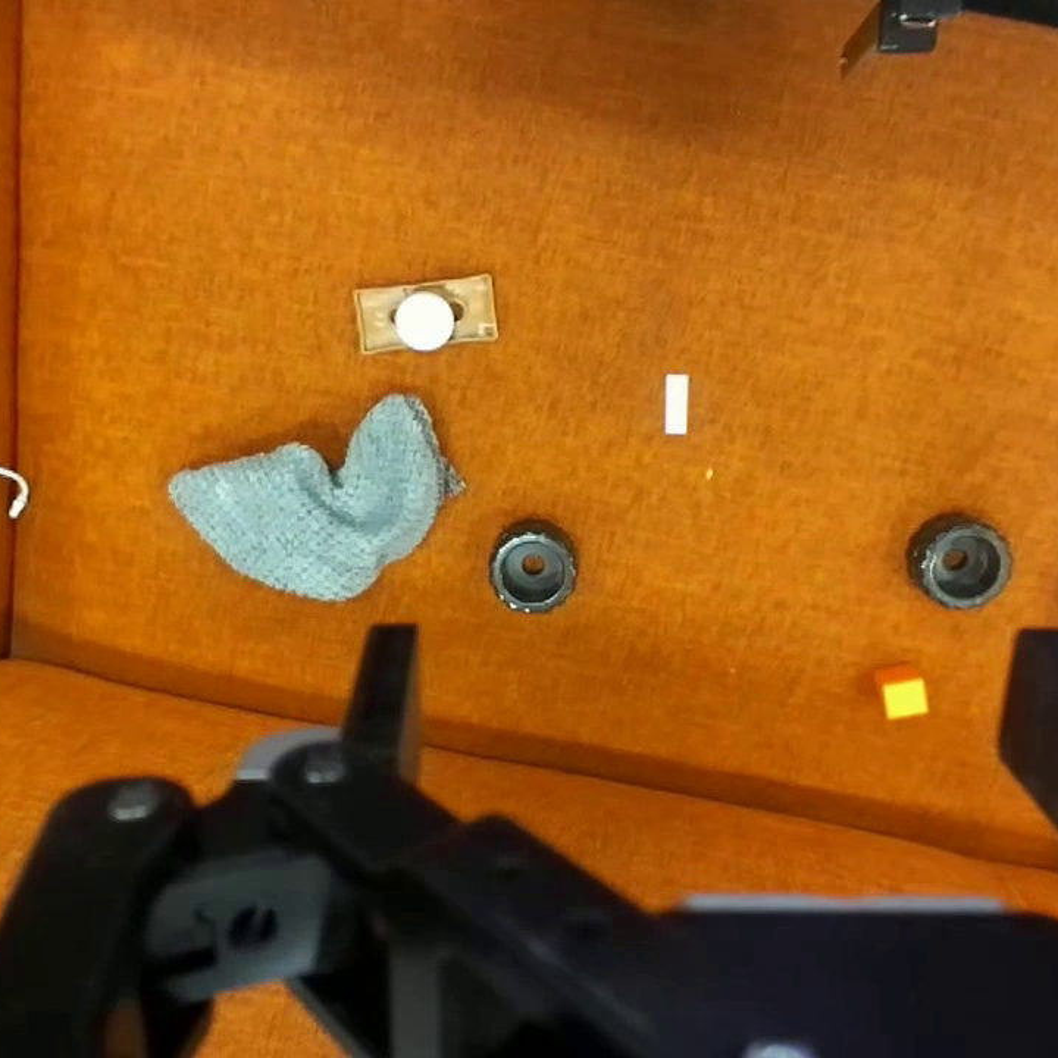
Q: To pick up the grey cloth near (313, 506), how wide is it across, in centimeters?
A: 10.6
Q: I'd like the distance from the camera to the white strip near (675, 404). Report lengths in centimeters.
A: 71.8
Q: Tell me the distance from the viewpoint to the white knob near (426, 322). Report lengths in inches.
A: 27.8
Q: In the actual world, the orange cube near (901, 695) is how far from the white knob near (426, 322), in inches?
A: 15.8
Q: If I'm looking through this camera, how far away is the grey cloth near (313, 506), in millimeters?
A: 687
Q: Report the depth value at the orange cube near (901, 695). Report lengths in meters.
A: 0.724
